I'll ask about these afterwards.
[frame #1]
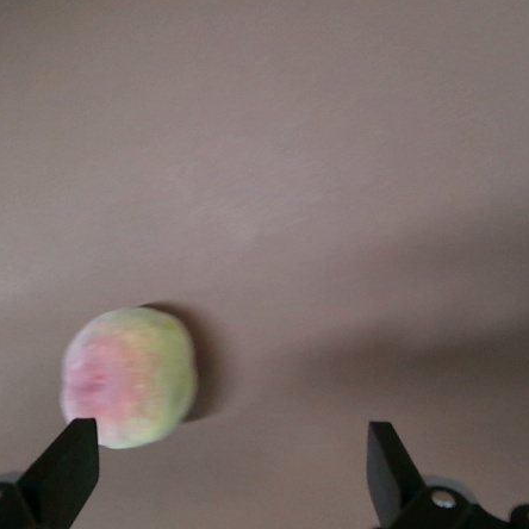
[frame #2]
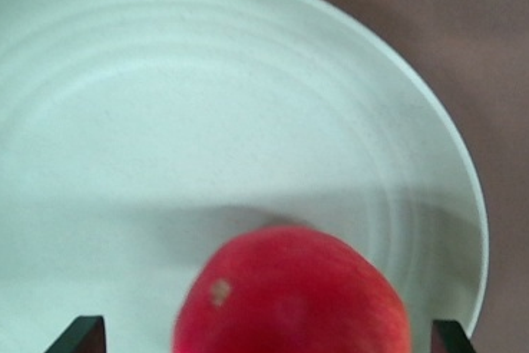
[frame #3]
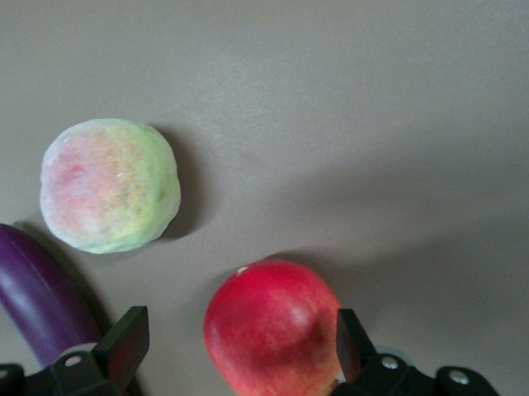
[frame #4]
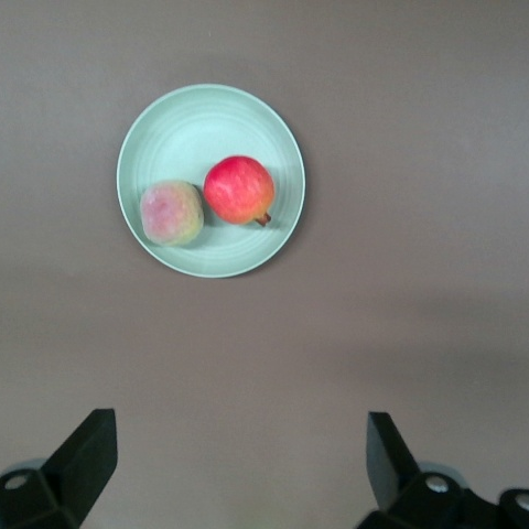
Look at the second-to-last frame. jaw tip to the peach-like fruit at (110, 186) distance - 9.4 cm
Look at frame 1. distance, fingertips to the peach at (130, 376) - 9.7 cm
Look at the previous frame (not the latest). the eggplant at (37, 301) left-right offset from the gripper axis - Left by 14.1 cm
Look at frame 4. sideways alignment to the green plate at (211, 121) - Left by 6.2 cm
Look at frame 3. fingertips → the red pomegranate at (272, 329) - 2.1 cm
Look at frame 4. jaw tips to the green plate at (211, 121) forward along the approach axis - 37.9 cm
